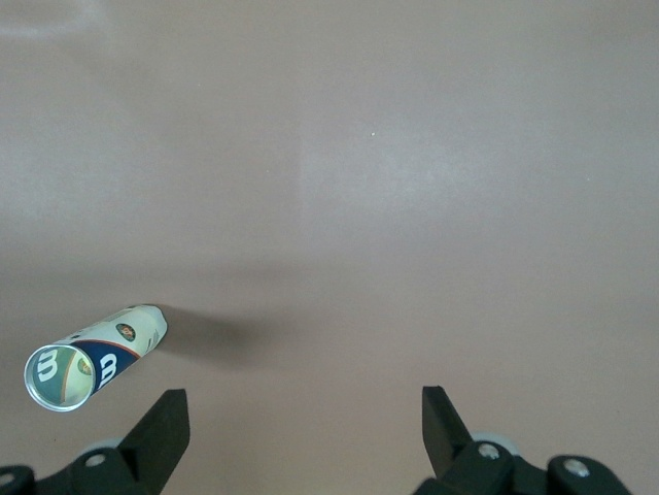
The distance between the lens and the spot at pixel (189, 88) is 59.9 centimetres.
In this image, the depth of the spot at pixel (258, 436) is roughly 65.3 centimetres.
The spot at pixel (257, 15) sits 58.8 centimetres from the camera.
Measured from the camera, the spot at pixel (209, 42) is 59.3 centimetres away.
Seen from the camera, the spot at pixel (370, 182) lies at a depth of 61.1 centimetres.
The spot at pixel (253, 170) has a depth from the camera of 61.0 centimetres.
